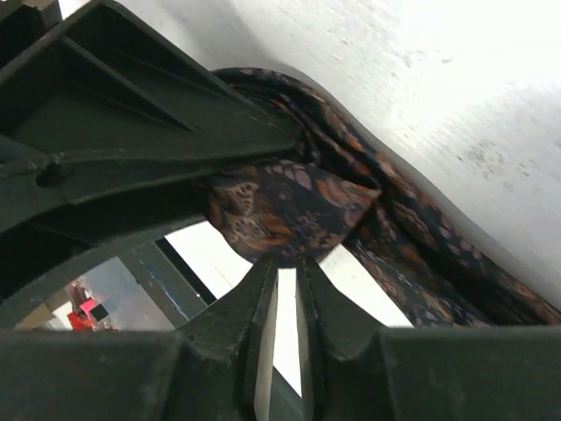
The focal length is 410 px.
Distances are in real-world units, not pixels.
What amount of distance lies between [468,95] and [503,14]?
0.022 meters

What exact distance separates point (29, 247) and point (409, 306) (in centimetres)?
13.9

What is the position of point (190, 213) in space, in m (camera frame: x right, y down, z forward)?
(-0.035, 0.001, 0.163)

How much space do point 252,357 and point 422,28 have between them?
9.7cm

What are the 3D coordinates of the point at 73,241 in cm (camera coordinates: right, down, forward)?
(-7.4, 1.1, 14.9)

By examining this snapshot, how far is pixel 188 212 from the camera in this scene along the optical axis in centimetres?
16.3

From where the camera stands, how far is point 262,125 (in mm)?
149

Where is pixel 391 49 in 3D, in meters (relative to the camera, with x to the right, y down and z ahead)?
(0.033, -0.048, 0.122)

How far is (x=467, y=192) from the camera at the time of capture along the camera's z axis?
0.127m

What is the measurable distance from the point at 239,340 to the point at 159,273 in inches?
14.22

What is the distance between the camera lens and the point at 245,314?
0.295ft

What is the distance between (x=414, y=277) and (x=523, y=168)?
56 millimetres

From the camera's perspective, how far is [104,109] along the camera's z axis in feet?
0.435

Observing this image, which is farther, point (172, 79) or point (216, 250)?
point (216, 250)

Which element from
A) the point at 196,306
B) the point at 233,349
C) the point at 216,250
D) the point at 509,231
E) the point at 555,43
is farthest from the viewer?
the point at 196,306

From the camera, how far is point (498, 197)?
12.0 centimetres

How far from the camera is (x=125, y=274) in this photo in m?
0.524

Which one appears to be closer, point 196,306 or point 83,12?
point 83,12

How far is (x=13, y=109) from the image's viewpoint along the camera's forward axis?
11.5 cm

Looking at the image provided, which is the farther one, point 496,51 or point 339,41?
point 339,41

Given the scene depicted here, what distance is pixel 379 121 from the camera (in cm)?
13.8

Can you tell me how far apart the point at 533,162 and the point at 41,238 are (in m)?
0.159

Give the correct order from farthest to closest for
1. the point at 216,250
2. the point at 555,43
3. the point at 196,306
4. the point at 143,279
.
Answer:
the point at 143,279 > the point at 196,306 > the point at 216,250 > the point at 555,43
